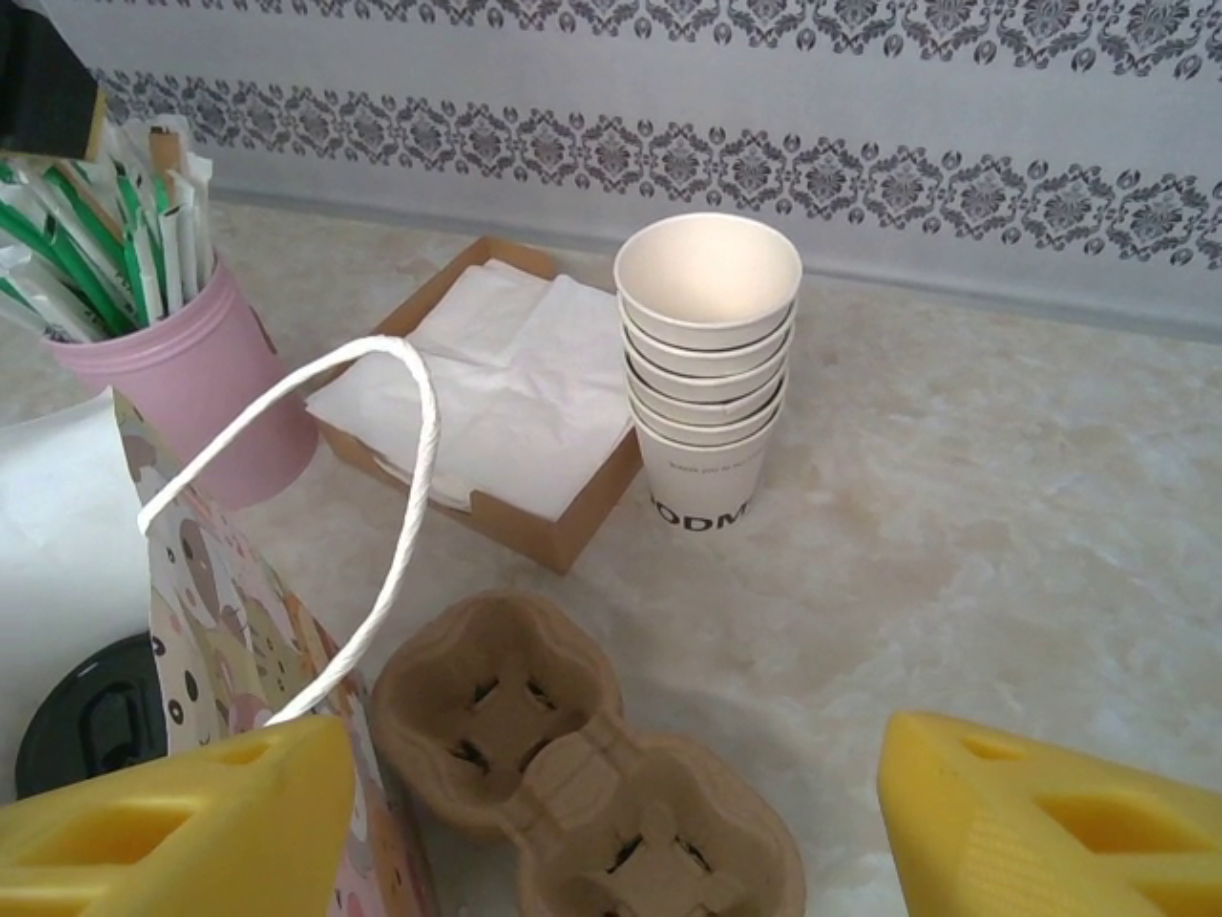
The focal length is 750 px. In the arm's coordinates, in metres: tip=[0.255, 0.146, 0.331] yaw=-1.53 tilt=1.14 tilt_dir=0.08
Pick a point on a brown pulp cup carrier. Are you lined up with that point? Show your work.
Brown pulp cup carrier: at (499, 707)
Where the gripper would land if lowered straight down: below the picture
Error right in the picture ≈ -0.083 m
Error up in the picture ≈ 0.119 m
Picture right, in the arm's axes = (cos(yaw), sin(yaw)) = (cos(-1.53), sin(-1.53)) = (0.041, -0.999)
Picture up, in the arm's axes = (-sin(yaw), cos(yaw)) = (0.999, 0.041)
Move = error right × picture right + error up × picture up = -0.083 × (0.041, -0.999) + 0.119 × (0.999, 0.041) = (0.115, 0.088) m
Goal = tip + move = (0.255, 0.146) + (0.115, 0.088) = (0.370, 0.234) m
Length of the move = √(0.115² + 0.088²) = 0.145 m
Lined up (within 0.02 m)? 0.145 ≥ 0.02, so no
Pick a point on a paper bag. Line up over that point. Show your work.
Paper bag: at (239, 644)
Where the gripper would land if lowered straight down: below the picture
Error right in the picture ≈ -0.117 m
Error up in the picture ≈ 0.066 m
Picture right, in the arm's axes = (cos(yaw), sin(yaw)) = (cos(-1.53), sin(-1.53)) = (0.041, -0.999)
Picture up, in the arm's axes = (-sin(yaw), cos(yaw)) = (0.999, 0.041)
Move = error right × picture right + error up × picture up = -0.117 × (0.041, -0.999) + 0.066 × (0.999, 0.041) = (0.061, 0.120) m
Goal = tip + move = (0.255, 0.146) + (0.061, 0.120) = (0.316, 0.266) m
Length of the move = √(0.061² + 0.120²) = 0.135 m
Already lined up (within 0.02 m)? 0.135 ≥ 0.02, so no
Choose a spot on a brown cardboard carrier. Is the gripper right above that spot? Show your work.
Brown cardboard carrier: at (548, 543)
Where the gripper would land if lowered straight down: below the picture
Error right in the picture ≈ -0.061 m
Error up in the picture ≈ 0.218 m
Picture right, in the arm's axes = (cos(yaw), sin(yaw)) = (cos(-1.53), sin(-1.53)) = (0.041, -0.999)
Picture up, in the arm's axes = (-sin(yaw), cos(yaw)) = (0.999, 0.041)
Move = error right × picture right + error up × picture up = -0.061 × (0.041, -0.999) + 0.218 × (0.999, 0.041) = (0.215, 0.070) m
Goal = tip + move = (0.255, 0.146) + (0.215, 0.070) = (0.470, 0.216) m
Length of the move = √(0.215² + 0.070²) = 0.226 m
Lined up (within 0.02 m)? 0.226 ≥ 0.02, so no
